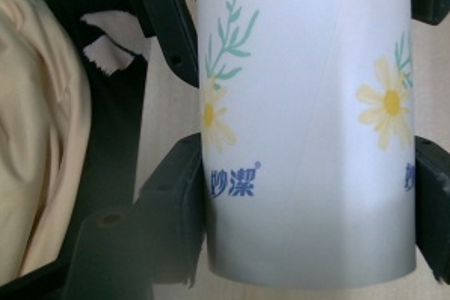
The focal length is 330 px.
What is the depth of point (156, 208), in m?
0.060
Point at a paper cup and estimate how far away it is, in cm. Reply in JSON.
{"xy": [308, 68], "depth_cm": 6.0}
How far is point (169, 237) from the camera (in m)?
0.061
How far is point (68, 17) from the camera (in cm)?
29.9
